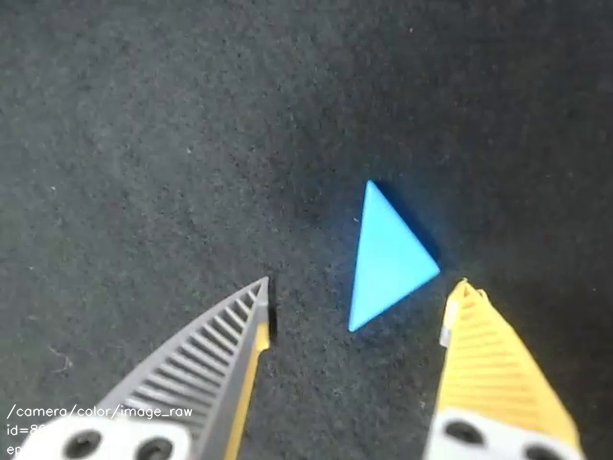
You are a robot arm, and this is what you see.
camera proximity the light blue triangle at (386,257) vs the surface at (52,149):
The light blue triangle at (386,257)
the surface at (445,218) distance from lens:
13.8 centimeters
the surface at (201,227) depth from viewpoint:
15.8 centimeters
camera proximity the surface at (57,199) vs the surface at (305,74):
The surface at (305,74)
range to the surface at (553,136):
12.7 centimeters
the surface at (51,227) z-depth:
17.3 centimeters
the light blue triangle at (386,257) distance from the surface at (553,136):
6.0 centimeters
